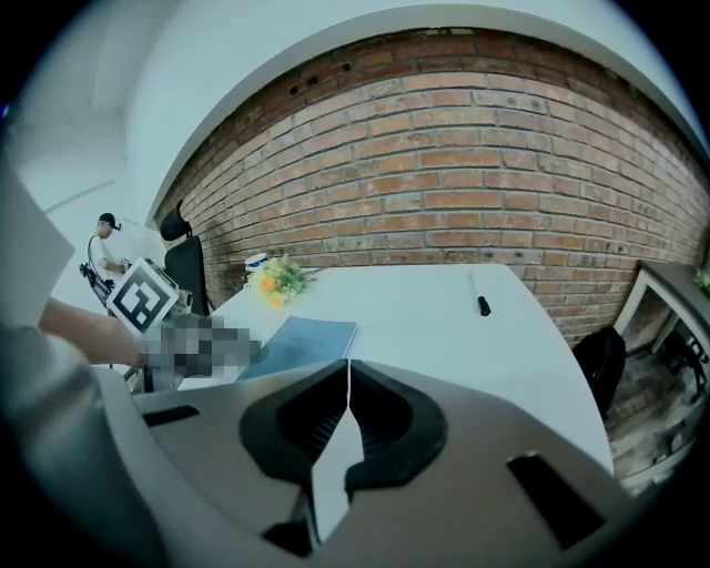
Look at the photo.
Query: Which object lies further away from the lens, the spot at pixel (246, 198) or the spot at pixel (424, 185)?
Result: the spot at pixel (246, 198)
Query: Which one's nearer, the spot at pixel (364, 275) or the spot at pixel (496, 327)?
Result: the spot at pixel (496, 327)
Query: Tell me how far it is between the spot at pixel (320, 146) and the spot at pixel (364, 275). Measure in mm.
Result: 447 mm
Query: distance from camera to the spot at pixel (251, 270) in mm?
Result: 497 mm
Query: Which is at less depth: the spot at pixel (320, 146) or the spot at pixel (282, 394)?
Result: the spot at pixel (282, 394)
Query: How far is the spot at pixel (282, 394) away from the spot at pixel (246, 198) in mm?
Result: 864 mm
